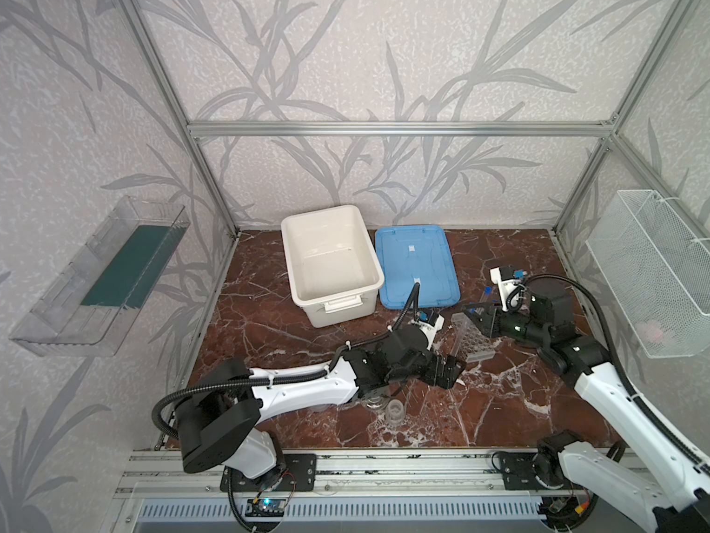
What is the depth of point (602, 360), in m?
0.54
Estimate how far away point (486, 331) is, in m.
0.68
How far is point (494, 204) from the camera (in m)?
1.21
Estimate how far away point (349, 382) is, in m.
0.56
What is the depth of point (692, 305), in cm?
61.2
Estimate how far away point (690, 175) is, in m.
0.76
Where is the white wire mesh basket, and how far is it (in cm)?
(674, 293), 64.5 cm
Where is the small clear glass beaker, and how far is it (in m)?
(395, 417), 0.824 m
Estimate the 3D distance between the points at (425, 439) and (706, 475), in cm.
51.3
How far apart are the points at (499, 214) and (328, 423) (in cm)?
90.1
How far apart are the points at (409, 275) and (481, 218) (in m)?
0.38
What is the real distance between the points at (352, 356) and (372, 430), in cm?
31.3
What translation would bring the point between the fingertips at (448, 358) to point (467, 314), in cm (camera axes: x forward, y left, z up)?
-2.8, -3.7, 10.4
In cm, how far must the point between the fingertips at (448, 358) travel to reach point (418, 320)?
15.0
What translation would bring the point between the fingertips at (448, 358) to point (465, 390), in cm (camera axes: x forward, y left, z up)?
9.0, -6.0, -10.9
